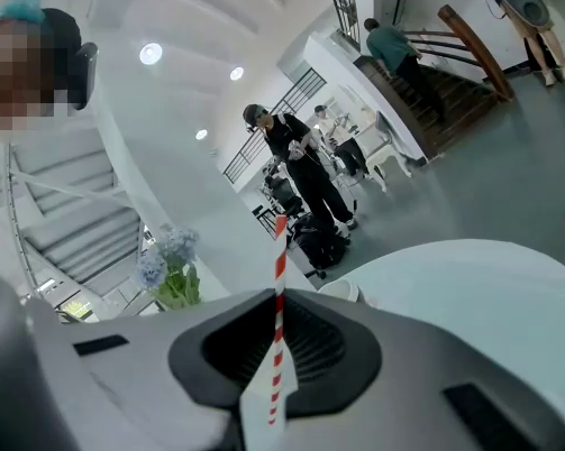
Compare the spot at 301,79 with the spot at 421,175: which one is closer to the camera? The spot at 421,175.
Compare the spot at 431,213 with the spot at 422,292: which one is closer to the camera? The spot at 422,292.
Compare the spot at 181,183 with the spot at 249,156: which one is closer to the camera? The spot at 181,183.
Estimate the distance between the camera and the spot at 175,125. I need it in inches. 19.3 inches.
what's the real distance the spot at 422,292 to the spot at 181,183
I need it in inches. 24.0 inches.
